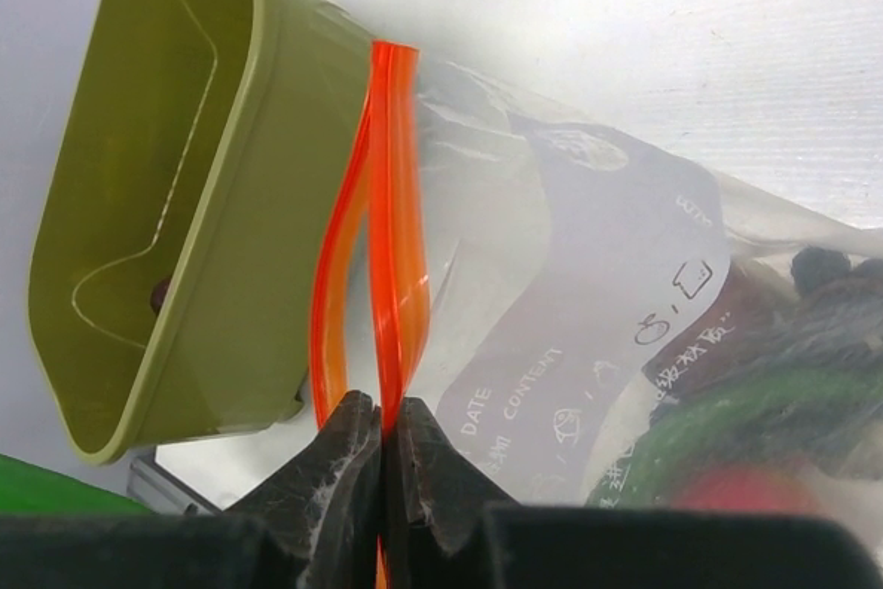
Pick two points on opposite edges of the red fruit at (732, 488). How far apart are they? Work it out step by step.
Actual size ~ 5.4 cm
Edge pixels: (686, 487), (809, 491)
Size in the image = sqrt((809 - 686)**2 + (491 - 487)**2) = 123 px
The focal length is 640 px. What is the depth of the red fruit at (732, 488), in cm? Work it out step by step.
Depth = focal length * actual size / size in the image = 640 * 5.4 / 123 = 28.1 cm
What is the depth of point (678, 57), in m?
0.352
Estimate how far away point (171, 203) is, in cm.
67.0
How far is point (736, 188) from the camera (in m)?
0.324
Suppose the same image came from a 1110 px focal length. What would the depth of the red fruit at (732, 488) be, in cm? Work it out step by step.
Depth = focal length * actual size / size in the image = 1110 * 5.4 / 123 = 48.7 cm
